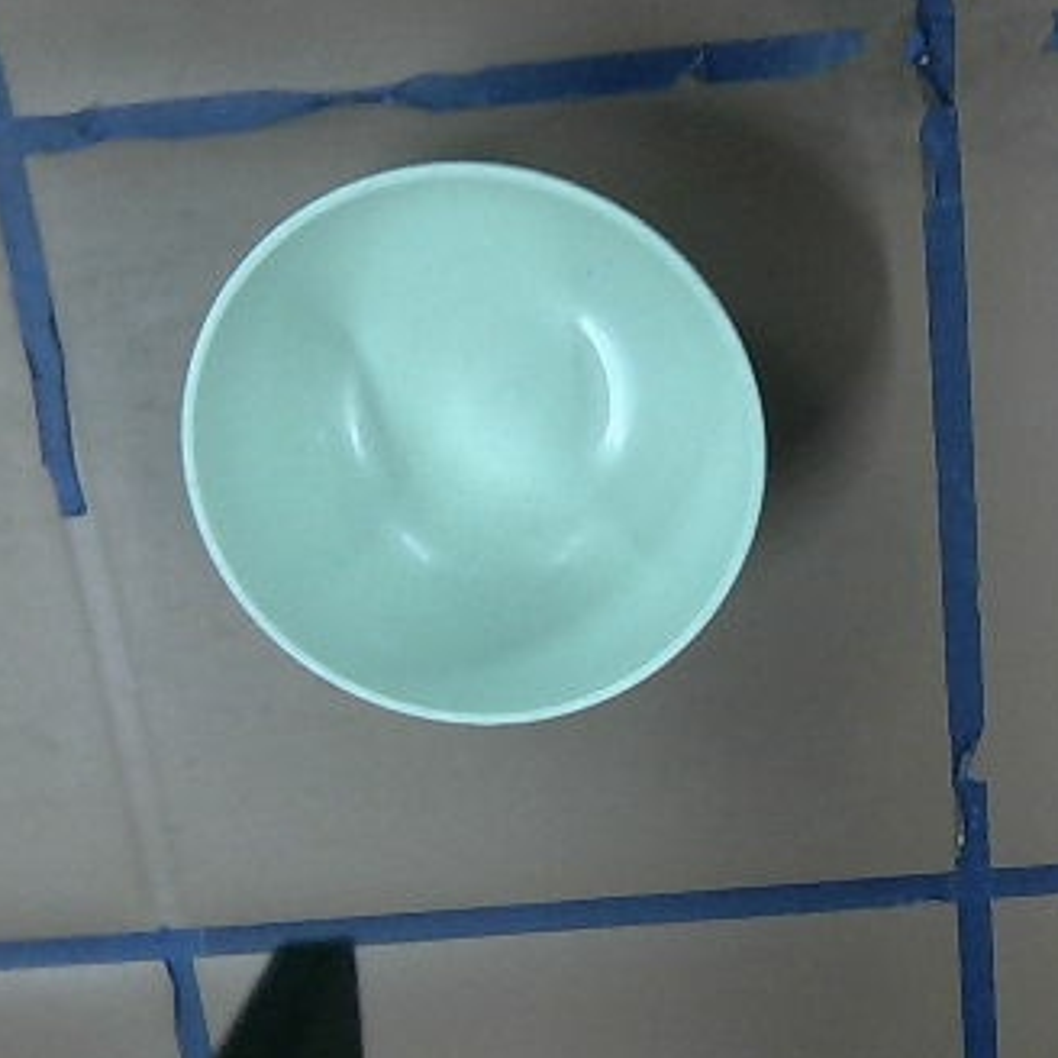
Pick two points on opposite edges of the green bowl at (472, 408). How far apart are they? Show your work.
Real span ≈ 13.5 cm
Edge pixels: (182, 441), (762, 441)
Apparent span = 762 - 182 = 580 px
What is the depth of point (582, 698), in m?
0.36
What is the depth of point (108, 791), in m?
0.43
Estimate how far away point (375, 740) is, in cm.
42.6
